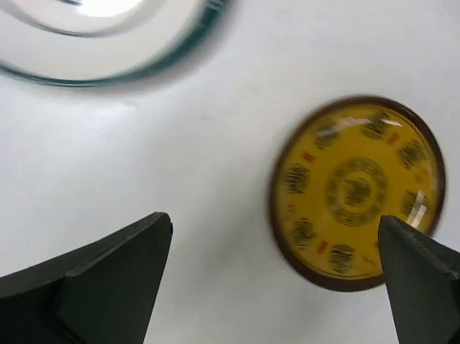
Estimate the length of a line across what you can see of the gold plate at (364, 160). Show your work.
Physical size ≈ 15.4 cm
Edges: (287, 260), (421, 120)
Size in the image = √((421 - 287)² + (260 - 120)²) = 194 px
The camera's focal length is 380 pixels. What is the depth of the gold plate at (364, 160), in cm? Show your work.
Distance = focal length × physical size / size in the image = 380 × 15.4 / 194 = 30.2 cm
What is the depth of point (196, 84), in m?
0.27
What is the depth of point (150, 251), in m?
0.13
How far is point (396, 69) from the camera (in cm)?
30.5
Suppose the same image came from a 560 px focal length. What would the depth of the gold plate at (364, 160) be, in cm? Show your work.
Distance = focal length × physical size / size in the image = 560 × 15.4 / 194 = 44.5 cm
